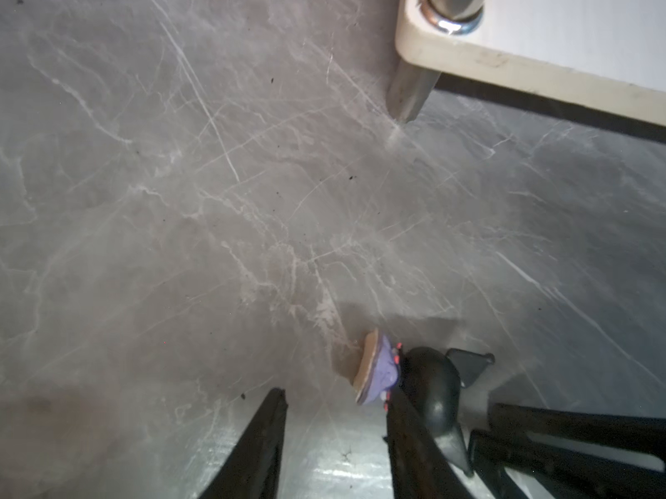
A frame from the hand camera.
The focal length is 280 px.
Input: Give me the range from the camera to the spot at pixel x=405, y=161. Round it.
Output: Around 0.18m.
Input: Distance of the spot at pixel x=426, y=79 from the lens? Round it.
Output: Around 0.15m.
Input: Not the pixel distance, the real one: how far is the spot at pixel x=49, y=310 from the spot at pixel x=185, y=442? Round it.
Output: Around 0.09m.
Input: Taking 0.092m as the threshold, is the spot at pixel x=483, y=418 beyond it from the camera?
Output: Yes.
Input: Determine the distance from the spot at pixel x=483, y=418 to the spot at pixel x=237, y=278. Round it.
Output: Around 0.15m.
